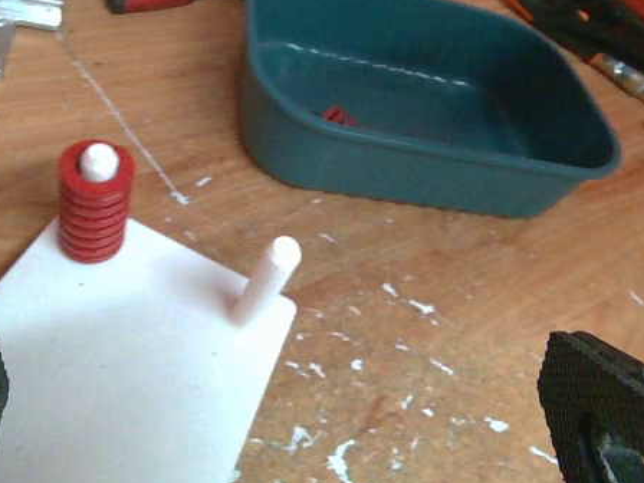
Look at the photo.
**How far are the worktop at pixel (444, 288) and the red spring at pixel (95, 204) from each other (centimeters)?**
It's about 20 cm.

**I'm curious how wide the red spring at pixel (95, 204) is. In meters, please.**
I'd put it at 0.03 m.

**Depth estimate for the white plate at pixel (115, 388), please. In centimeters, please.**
22 cm, roughly.

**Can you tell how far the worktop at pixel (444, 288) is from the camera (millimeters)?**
Roughly 318 mm from the viewpoint.

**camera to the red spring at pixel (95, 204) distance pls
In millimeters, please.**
Roughly 216 mm from the viewpoint.

